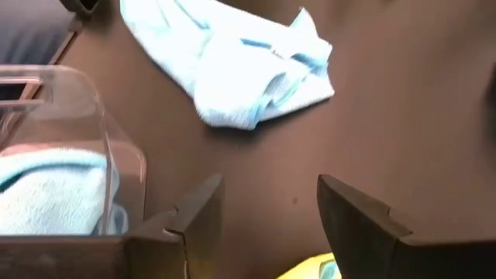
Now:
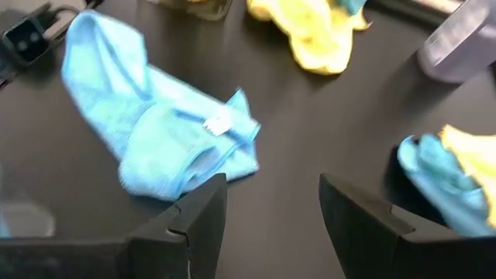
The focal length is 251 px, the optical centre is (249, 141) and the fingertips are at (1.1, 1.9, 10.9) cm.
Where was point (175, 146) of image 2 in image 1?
[245, 74]
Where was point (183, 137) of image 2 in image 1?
[251, 64]
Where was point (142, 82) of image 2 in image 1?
[198, 14]
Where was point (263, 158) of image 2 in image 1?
[338, 81]
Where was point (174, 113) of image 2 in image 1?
[238, 41]
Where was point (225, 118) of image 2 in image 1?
[292, 42]
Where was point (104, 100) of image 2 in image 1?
[165, 36]
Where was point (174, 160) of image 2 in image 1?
[247, 88]
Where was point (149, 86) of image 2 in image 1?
[206, 17]
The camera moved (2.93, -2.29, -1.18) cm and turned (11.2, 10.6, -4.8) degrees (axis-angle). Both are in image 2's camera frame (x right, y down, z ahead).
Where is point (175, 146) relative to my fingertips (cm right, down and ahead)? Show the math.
In image 1: (245, 74)
Lens distortion: small
Without the rotation = (245, 74) rotated by (-11.2, -10.6, 4.8) degrees = (202, 122)
Disparity in x = 202 - 175 = 27 px
Pixels from centre = 202 - 249 = -47 px
Depth = (focal length * move right - pixels from centre * move ahead) / disparity = (251 * 2.93 - (-47) * (-1.18)) / 27 = (735.43 - 55.46) / 27 = 679.97 / 27 = 25.2 cm
Right of the camera = (x - centre x) * depth / focal length = (175 - 249) * 25.2 / 251 = -7.4 cm
Down from the camera = (y - centre y) * depth / focal length = (146 - 141) * 25.2 / 251 = 0.5 cm
Offset = (right, down, depth) - fingertips = (-7.4, 0.5, 25.2) - (1.1, 1.9, 10.9) = (-8.5, -1.4, 14.3) cm
Between the fingers? no
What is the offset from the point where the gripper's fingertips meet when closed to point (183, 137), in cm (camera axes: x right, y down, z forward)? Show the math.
In image 1: (251, 64)
Lens distortion: small
Without the rotation = (251, 64) rotated by (-11.2, -10.6, 4.8) degrees = (209, 113)
Disparity in x = 209 - 183 = 26 px
Pixels from centre = 209 - 249 = -40 px
Depth = (focal length * move right - pixels from centre * move ahead) / disparity = (251 * 2.93 - (-40) * (-1.18)) / 26 = (735.43 - 47.2) / 26 = 688.23 / 26 = 26.5 cm
Right of the camera = (x - centre x) * depth / focal length = (183 - 249) * 26.5 / 251 = -7.0 cm
Down from the camera = (y - centre y) * depth / focal length = (137 - 141) * 26.5 / 251 = -0.4 cm
Offset = (right, down, depth) - fingertips = (-7.0, -0.4, 26.5) - (1.1, 1.9, 10.9) = (-8.1, -2.3, 15.6) cm
Between the fingers? no
